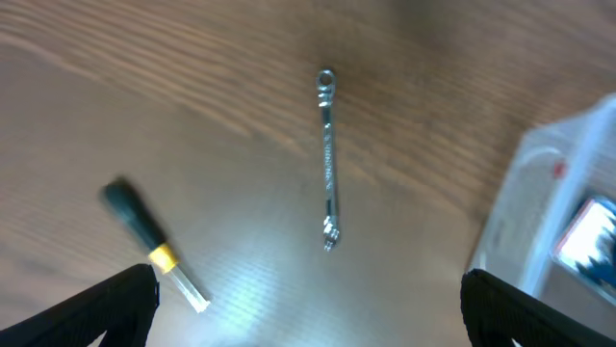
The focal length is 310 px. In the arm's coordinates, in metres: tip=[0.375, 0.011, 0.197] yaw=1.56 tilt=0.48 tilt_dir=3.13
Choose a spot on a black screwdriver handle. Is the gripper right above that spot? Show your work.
Black screwdriver handle: at (120, 197)
Spot straight below the gripper: (308, 214)
Gap right in the picture ≈ -0.174 m
Gap up in the picture ≈ 0.015 m
Picture right, in the arm's axes = (cos(yaw), sin(yaw)) = (cos(1.56), sin(1.56)) = (0.011, 1.000)
Picture up, in the arm's axes = (-sin(yaw), cos(yaw)) = (-1.000, 0.011)
Move = gap right × picture right + gap up × picture up = -0.174 × (0.011, 1.000) + 0.015 × (-1.000, 0.011) = (-0.017, -0.174) m
New position = tip + move = (0.375, 0.011) + (-0.017, -0.174) = (0.358, -0.163) m
Distance to move = √((-0.017)² + (-0.174)²) = 0.175 m
Lined up (within 0.02 m)? 0.175 ≥ 0.02, so no
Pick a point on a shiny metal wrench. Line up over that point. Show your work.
Shiny metal wrench: at (325, 78)
Spot straight below the gripper: (308, 214)
Gap right in the picture ≈ 0.016 m
Gap up in the picture ≈ 0.130 m
Picture right, in the arm's axes = (cos(yaw), sin(yaw)) = (cos(1.56), sin(1.56)) = (0.011, 1.000)
Picture up, in the arm's axes = (-sin(yaw), cos(yaw)) = (-1.000, 0.011)
Move = gap right × picture right + gap up × picture up = 0.016 × (0.011, 1.000) + 0.130 × (-1.000, 0.011) = (-0.130, 0.017) m
New position = tip + move = (0.375, 0.011) + (-0.130, 0.017) = (0.245, 0.028) m
Distance to move = √((-0.130)² + 0.017²) = 0.131 m
Already lined up (within 0.02 m)? 0.131 ≥ 0.02, so no
